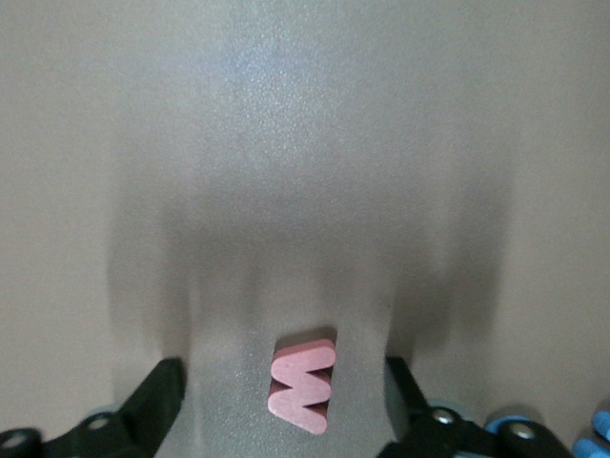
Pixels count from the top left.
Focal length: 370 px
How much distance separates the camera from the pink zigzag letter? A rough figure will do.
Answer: 14 cm.
